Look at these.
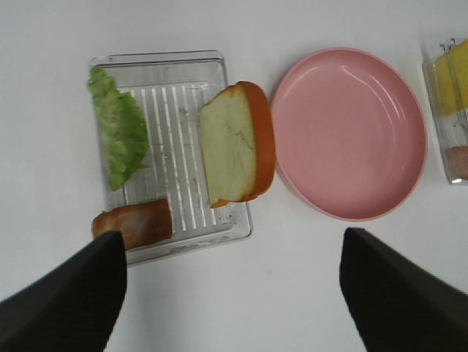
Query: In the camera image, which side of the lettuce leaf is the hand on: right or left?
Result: Right.
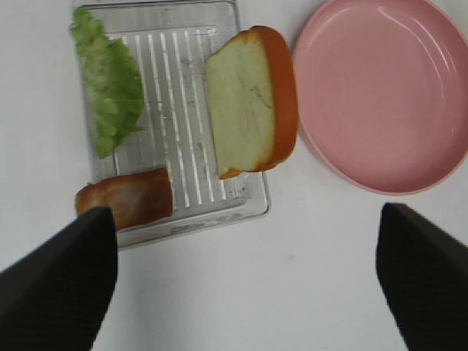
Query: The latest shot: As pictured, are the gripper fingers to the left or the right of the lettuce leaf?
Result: Right.
